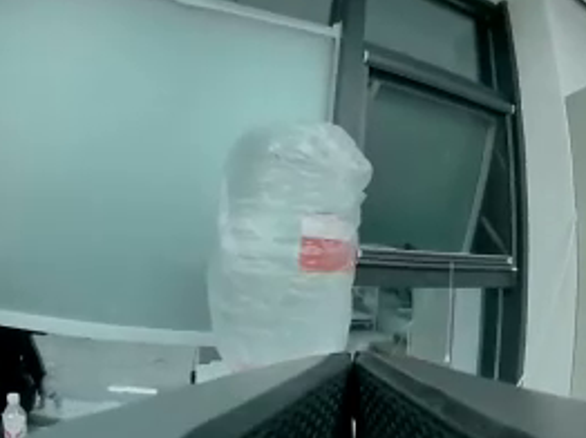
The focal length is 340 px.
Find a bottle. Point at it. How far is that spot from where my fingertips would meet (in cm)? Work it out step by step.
Where the fingertips would meet: at (367, 337), depth ≈ 11.0 cm
Bottle: at (291, 260), depth ≈ 51.3 cm
Ahead = object depth - fingertip depth = 51.3 - 11.0 = 40.3 cm
Right of the fingertips ≈ -9.0 cm
Down from the fingertips ≈ 6.9 cm
Straight-line distance = √(ahead² + right² + down²) = √(40.3² + (-9.0)² + 6.9²) = 41.9 cm
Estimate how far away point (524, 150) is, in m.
1.514
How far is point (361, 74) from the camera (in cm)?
126.4
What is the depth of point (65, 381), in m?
0.828
